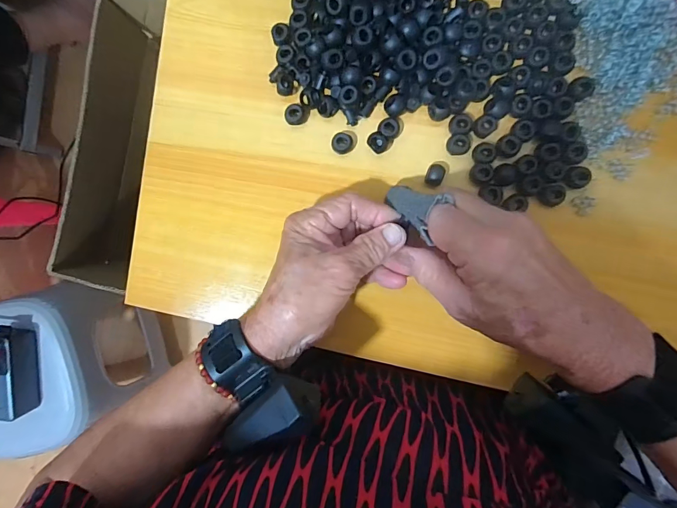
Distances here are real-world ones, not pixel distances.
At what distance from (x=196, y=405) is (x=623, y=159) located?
0.368 meters

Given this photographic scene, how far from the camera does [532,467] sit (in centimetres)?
35.7

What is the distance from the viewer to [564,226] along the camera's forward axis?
323mm

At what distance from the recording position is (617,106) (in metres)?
0.311

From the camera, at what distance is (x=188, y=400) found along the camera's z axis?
260 millimetres

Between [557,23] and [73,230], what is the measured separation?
2.317 feet

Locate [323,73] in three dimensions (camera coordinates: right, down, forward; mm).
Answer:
(-13, -146, 312)

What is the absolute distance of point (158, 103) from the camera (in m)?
0.340

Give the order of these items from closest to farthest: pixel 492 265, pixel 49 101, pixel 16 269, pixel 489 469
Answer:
pixel 492 265 → pixel 489 469 → pixel 49 101 → pixel 16 269

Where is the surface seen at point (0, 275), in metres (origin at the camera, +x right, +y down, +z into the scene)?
(-0.891, 0.057, 0.931)

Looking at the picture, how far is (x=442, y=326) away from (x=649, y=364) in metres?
0.133

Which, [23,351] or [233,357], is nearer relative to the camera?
[233,357]

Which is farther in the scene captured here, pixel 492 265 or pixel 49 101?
pixel 49 101

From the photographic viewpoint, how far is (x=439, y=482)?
26.4 centimetres

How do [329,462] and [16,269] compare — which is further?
[16,269]

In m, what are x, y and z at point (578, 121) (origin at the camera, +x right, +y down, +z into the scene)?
(0.185, -0.103, 0.319)

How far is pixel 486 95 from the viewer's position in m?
0.312

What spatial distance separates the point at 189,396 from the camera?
0.854 ft

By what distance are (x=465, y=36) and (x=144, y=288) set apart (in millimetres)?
354

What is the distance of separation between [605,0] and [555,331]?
0.816 ft

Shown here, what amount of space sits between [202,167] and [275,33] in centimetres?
13.0

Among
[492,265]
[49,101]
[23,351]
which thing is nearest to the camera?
[492,265]

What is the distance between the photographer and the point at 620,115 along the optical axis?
0.313 metres
